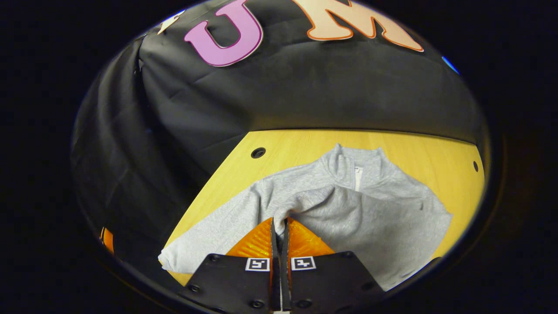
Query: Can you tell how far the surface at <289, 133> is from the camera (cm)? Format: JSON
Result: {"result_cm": 51.4}
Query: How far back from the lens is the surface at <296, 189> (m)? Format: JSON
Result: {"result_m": 0.310}
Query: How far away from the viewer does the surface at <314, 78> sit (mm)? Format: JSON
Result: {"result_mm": 322}
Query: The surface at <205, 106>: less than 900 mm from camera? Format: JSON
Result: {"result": true}
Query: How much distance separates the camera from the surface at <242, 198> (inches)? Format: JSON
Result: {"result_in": 12.7}
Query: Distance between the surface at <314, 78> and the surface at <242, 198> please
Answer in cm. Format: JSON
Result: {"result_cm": 41.2}
